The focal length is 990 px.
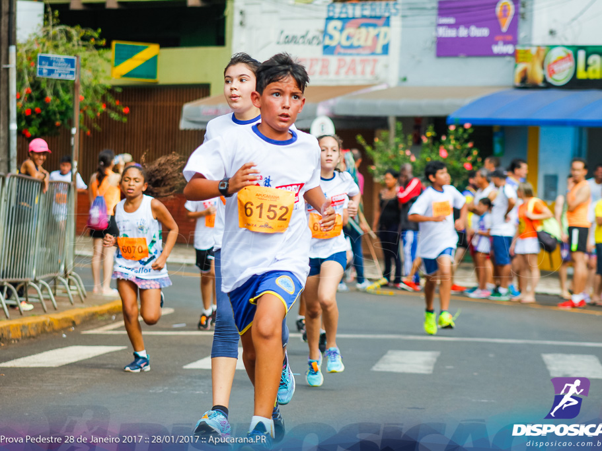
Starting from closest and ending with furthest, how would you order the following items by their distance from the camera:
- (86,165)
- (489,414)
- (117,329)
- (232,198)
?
(232,198), (489,414), (117,329), (86,165)

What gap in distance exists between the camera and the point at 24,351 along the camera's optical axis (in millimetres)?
8766

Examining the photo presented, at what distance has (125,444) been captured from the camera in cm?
504

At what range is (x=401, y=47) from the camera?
21906 millimetres

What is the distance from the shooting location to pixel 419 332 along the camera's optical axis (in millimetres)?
10929

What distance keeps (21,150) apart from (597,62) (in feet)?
50.6

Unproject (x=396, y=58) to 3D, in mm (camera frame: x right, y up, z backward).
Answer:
(2133, 3722, -21984)

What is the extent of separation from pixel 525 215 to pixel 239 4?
1209 centimetres

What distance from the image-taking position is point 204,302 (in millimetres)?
10430

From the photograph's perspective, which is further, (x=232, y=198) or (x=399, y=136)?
(x=399, y=136)

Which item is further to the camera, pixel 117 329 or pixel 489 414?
pixel 117 329

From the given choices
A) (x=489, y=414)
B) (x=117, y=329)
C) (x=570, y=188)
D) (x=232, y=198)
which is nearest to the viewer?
(x=232, y=198)

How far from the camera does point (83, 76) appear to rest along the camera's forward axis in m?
22.6

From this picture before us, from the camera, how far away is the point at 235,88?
18.5 feet

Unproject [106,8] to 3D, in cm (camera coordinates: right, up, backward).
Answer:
(-493, 550, -2497)

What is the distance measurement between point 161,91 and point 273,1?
3.67 m

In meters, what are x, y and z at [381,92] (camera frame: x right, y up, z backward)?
(1.73, 2.86, -21.14)

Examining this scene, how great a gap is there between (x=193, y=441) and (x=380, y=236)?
12050mm

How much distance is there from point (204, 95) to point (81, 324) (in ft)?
45.9

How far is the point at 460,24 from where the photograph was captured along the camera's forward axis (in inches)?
827

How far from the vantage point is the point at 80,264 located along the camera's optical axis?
9.16 m

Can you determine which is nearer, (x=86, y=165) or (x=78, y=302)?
(x=78, y=302)

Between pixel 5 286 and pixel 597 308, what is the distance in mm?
8225
